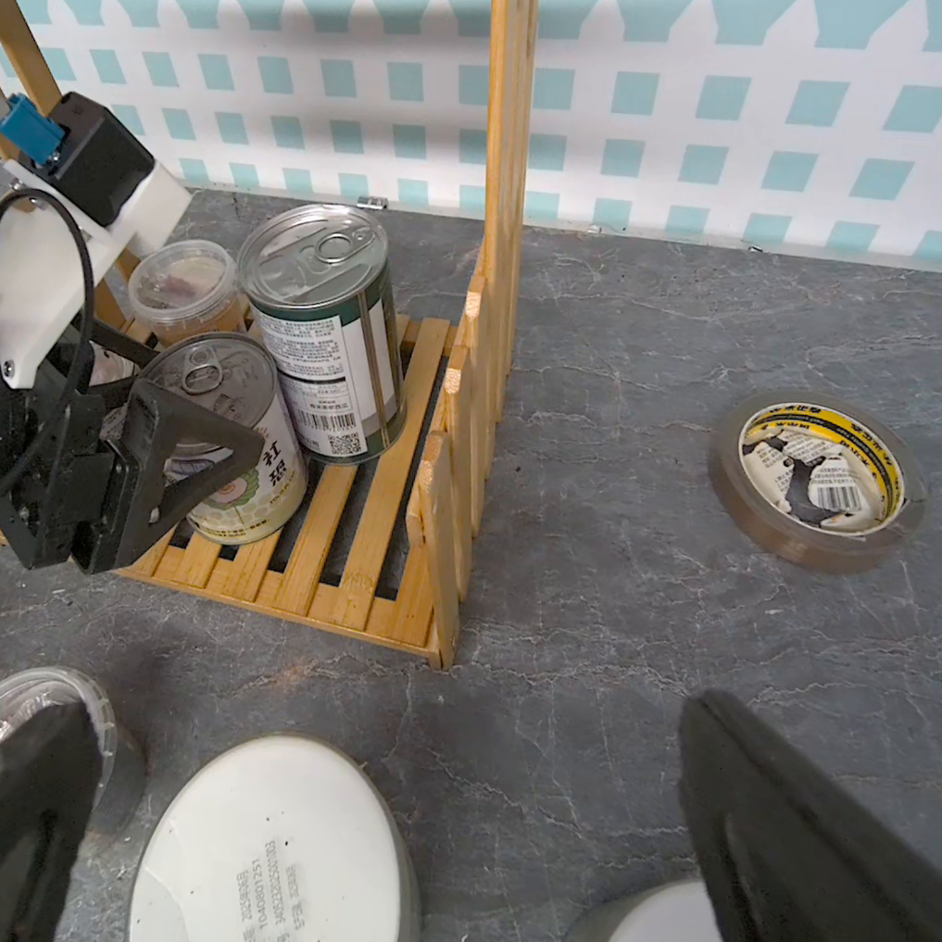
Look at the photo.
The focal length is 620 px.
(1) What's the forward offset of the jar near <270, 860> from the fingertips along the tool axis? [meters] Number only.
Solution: 0.05
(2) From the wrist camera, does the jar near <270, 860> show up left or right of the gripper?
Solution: left
